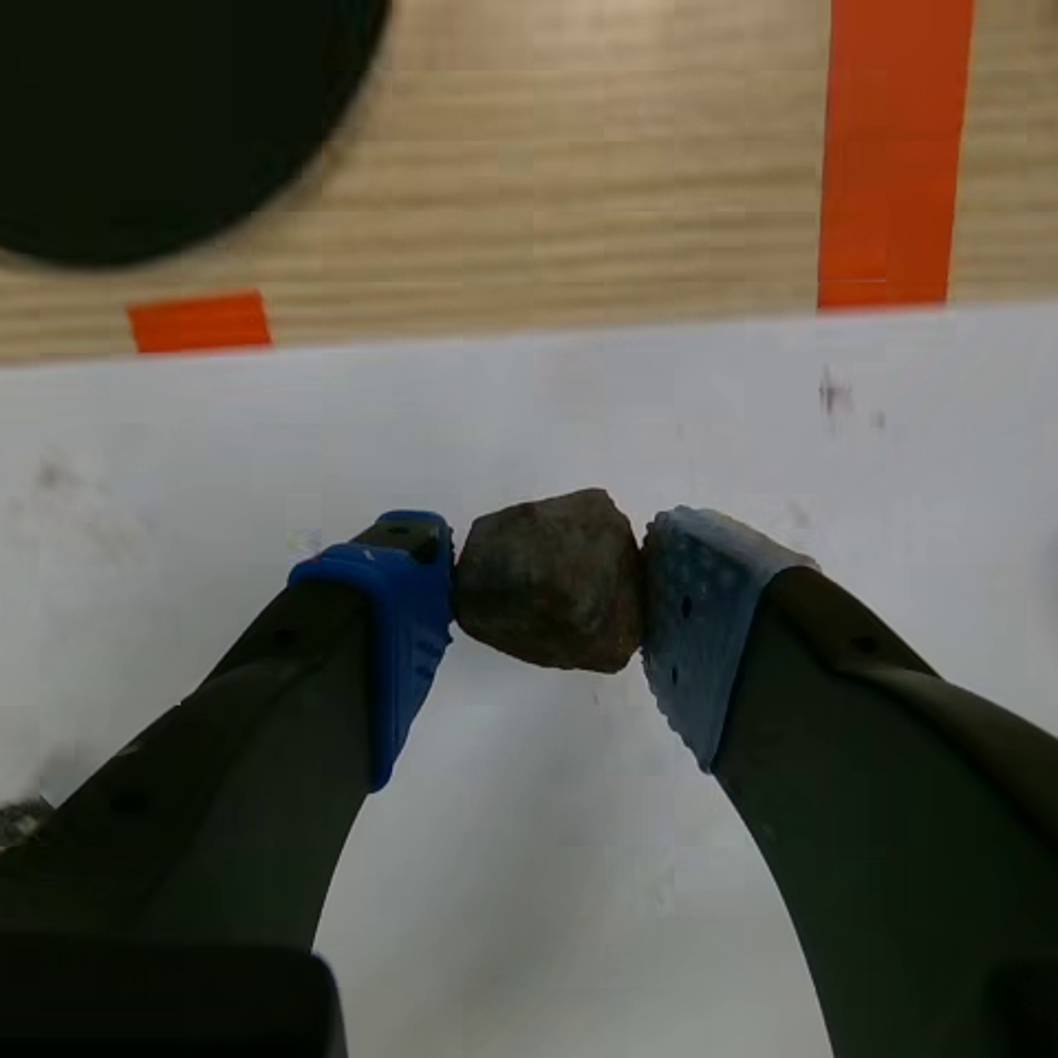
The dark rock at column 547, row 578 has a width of 1.1 in.
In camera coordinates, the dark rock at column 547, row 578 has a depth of 5.0 in.
